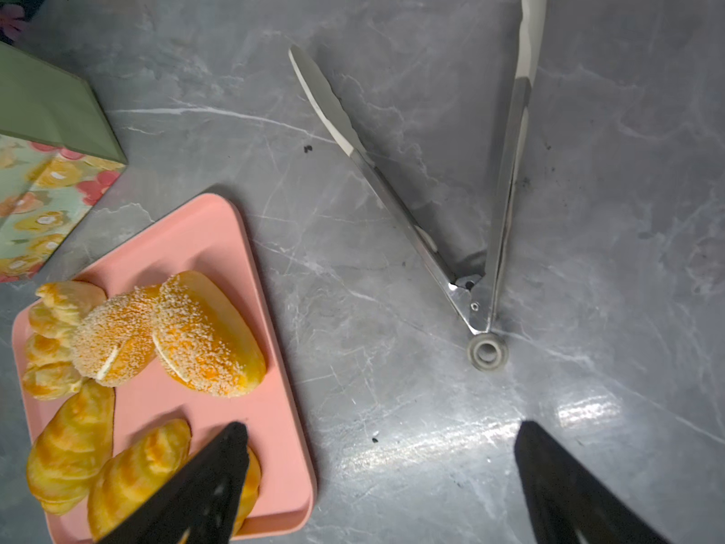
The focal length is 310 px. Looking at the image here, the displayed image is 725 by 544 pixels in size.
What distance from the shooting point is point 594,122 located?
6.61 inches

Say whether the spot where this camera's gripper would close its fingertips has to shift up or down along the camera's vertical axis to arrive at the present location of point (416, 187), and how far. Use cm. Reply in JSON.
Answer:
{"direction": "up", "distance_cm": 10.3}

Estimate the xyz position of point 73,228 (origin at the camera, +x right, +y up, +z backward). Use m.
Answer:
(-0.329, 0.047, -0.368)

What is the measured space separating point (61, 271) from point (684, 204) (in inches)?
22.85

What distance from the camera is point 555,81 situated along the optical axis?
0.175 meters

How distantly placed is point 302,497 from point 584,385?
0.225 meters

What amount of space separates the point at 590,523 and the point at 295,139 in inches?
10.27

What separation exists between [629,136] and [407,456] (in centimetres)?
23.6

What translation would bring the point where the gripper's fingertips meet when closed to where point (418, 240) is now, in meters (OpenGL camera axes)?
(0.031, 0.067, -0.097)

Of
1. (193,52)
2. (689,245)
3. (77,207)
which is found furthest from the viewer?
(77,207)

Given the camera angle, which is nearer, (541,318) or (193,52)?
(541,318)

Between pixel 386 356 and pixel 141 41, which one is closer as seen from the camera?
pixel 386 356

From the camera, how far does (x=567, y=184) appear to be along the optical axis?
0.574 feet

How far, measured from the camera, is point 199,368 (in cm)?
22.8

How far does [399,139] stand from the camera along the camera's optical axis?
215mm

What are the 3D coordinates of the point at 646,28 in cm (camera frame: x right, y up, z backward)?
(15.8, 12.7, -15.6)

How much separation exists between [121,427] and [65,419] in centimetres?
4.7

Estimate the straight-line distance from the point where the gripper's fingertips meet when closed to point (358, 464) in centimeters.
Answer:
16.8

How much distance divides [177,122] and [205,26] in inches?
3.35

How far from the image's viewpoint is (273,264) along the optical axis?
10.33 inches

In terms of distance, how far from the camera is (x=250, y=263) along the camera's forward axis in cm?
25.5

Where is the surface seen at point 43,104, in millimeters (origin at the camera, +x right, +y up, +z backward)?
(-284, 140, -286)

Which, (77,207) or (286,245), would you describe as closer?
(286,245)

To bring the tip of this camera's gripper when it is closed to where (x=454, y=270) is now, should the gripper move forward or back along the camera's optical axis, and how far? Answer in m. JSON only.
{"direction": "forward", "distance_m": 0.108}

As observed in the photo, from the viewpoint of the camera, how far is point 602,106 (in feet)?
0.545

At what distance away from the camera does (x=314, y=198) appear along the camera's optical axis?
0.802ft

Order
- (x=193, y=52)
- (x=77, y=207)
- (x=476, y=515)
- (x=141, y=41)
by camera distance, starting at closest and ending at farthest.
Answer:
(x=476, y=515)
(x=193, y=52)
(x=141, y=41)
(x=77, y=207)
